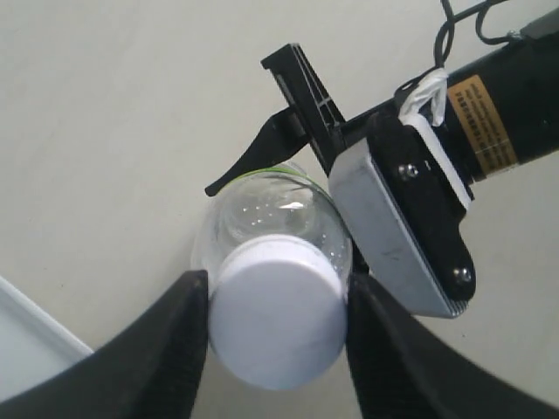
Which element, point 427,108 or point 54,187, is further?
point 54,187

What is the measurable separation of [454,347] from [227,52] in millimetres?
306

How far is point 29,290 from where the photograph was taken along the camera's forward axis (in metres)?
0.335

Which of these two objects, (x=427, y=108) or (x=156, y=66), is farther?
(x=156, y=66)

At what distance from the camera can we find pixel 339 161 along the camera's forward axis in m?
0.175

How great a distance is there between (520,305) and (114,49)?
0.394m

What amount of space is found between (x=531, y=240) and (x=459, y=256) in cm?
23.6

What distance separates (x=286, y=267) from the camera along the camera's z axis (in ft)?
0.359

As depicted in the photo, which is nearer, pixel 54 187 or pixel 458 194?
pixel 458 194

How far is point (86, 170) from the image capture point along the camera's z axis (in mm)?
350

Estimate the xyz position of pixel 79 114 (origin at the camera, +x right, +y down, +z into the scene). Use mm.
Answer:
(-162, -62, 355)

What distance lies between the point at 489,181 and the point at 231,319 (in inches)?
12.57

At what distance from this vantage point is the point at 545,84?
7.40 inches

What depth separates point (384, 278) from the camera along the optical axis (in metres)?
0.174

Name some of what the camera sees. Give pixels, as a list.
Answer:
- bottle cap (279, 328)

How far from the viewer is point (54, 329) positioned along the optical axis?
1.068ft

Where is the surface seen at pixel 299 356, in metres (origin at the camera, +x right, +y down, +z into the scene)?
(0.004, 0.029, 0.076)

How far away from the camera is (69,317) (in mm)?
334
